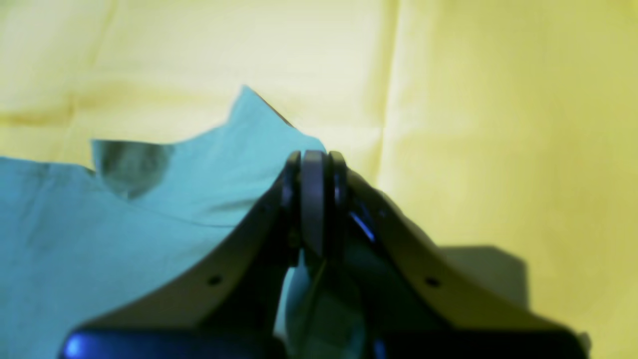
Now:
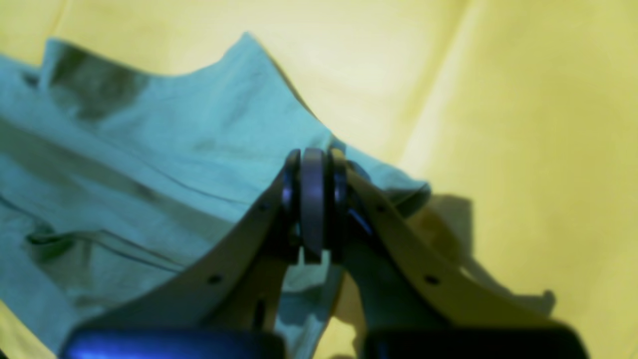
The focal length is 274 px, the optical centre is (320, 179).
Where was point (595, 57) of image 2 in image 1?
[496, 179]
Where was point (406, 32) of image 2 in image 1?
hidden
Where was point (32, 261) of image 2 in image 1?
out of view
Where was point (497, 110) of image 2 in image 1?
hidden
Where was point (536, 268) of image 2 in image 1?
out of view
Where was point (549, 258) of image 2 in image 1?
out of view
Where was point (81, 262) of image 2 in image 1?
out of view
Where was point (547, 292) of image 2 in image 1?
out of view
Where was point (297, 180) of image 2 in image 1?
on the gripper
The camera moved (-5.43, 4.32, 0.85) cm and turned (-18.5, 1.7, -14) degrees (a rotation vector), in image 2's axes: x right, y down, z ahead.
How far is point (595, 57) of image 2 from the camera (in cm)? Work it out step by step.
In image 1: (496, 179)
Lens distortion: too large to triangulate
Depth ≈ 15.5 cm
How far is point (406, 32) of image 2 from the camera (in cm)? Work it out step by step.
In image 1: hidden, so can't triangulate
Depth ≈ 16.3 cm
